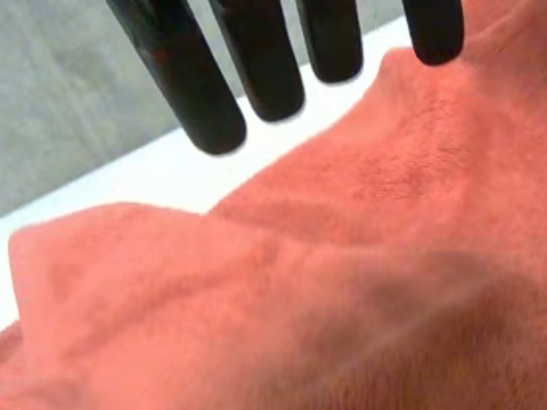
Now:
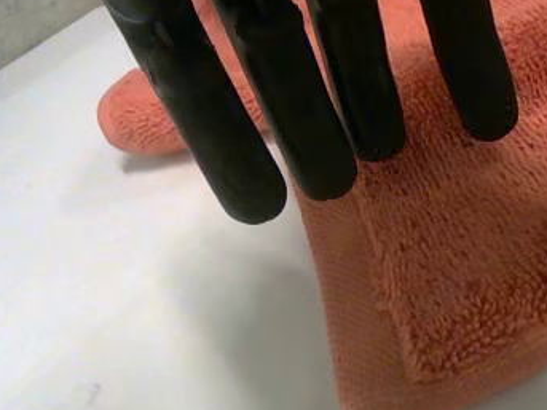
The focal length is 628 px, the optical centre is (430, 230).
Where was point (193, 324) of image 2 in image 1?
out of view
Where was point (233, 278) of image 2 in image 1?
out of view
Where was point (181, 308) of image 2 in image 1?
out of view
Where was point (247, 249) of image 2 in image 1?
out of view
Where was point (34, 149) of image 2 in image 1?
out of view
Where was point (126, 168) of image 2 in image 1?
out of view
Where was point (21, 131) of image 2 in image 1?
out of view
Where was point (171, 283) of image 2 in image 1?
out of view
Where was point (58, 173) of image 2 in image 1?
out of view
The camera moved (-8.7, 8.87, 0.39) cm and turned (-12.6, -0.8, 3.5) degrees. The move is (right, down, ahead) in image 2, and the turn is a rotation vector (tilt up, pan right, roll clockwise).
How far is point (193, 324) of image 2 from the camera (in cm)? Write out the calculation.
Match in image 1: out of view, so can't triangulate
Depth ≈ 17.2 cm
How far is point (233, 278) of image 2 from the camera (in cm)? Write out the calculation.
Match in image 1: out of view, so can't triangulate
Depth ≈ 18.1 cm
